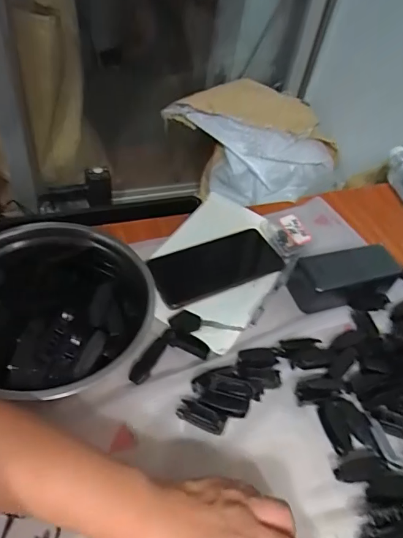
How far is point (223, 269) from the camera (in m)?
0.52
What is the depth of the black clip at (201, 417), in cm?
39.6
